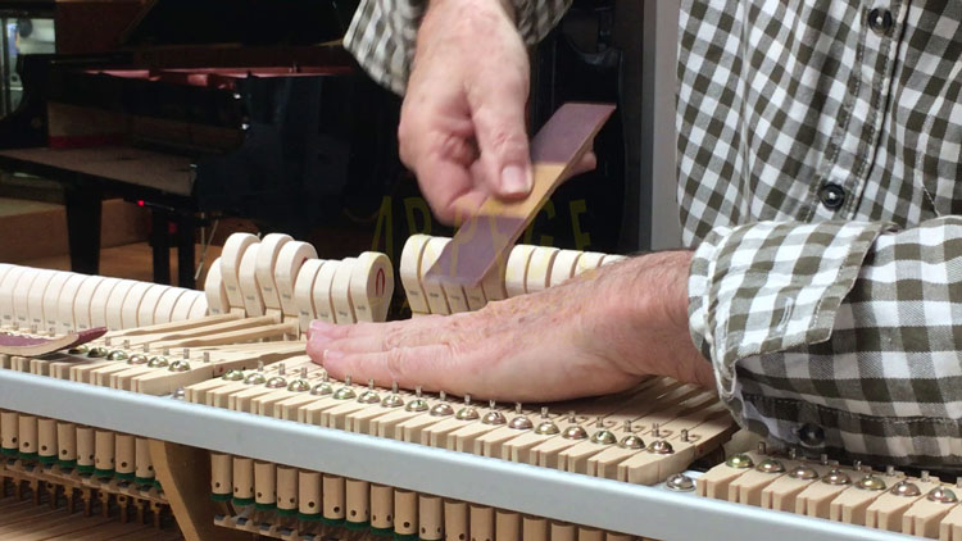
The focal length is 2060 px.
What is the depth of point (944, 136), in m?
1.218
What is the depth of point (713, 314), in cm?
109.1
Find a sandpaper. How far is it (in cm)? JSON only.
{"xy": [517, 216], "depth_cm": 120.8}
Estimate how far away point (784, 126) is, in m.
1.313
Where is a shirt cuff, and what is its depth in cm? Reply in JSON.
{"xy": [771, 289], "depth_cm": 107.6}
